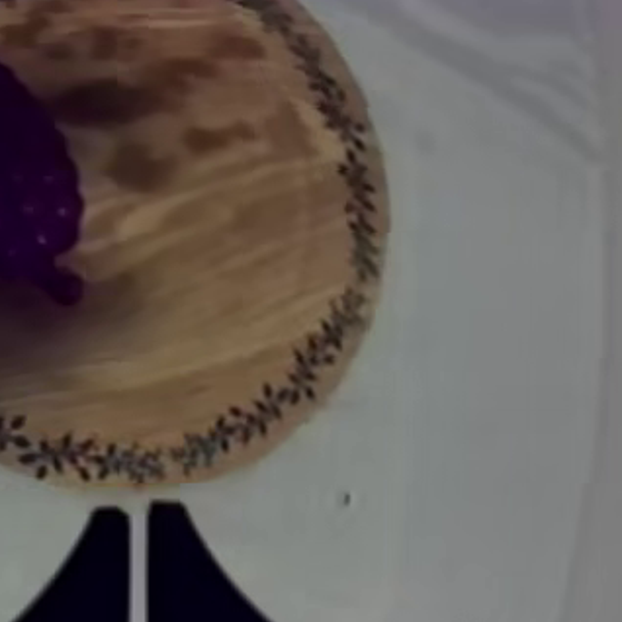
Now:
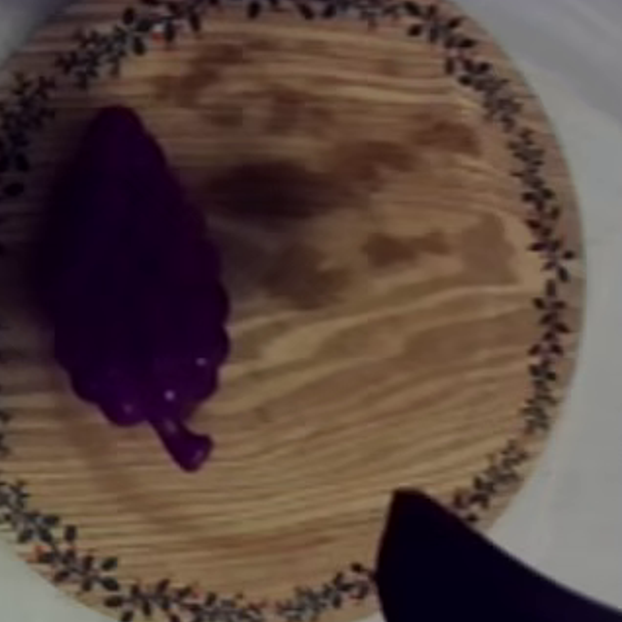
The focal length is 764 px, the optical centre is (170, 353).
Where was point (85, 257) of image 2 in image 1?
out of view
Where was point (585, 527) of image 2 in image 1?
[444, 369]
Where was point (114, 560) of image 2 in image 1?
[22, 418]
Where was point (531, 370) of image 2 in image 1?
[350, 226]
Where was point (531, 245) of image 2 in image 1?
[324, 123]
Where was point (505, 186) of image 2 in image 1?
[293, 80]
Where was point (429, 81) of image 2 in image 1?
[213, 7]
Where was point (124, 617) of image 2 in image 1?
[38, 473]
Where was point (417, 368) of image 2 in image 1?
[249, 231]
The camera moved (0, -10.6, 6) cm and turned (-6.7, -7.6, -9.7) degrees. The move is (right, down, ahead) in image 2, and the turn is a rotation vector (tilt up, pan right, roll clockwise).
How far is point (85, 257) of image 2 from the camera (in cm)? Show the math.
Match in image 1: out of view, so can't triangulate
Estimated depth ≈ 25.0 cm
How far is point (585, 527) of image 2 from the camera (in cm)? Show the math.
Match in image 1: (444, 369)
Lens distortion: too large to triangulate
Estimated depth ≈ 37.6 cm
